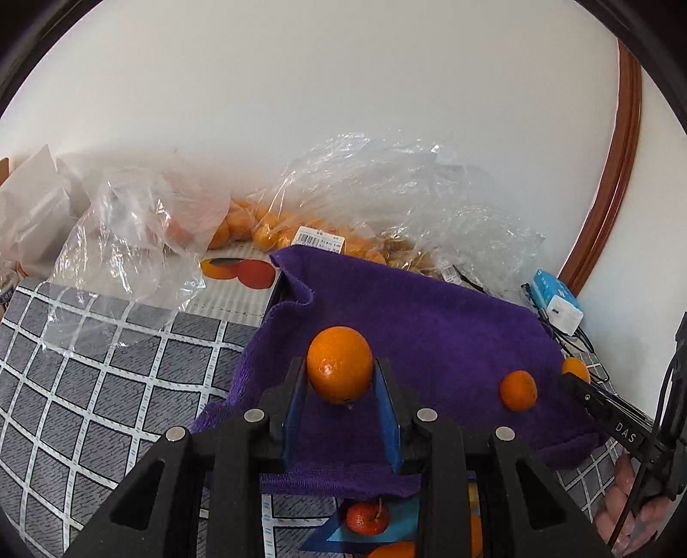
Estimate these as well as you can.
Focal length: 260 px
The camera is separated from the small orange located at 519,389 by 18.5 centimeters.
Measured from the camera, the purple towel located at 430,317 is 27.7 centimeters away.
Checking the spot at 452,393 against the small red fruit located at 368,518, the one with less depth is the small red fruit located at 368,518.
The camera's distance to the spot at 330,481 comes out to 10.4 centimeters.
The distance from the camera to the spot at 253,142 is 31.1 centimeters.
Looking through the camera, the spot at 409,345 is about 23.4 centimeters away.
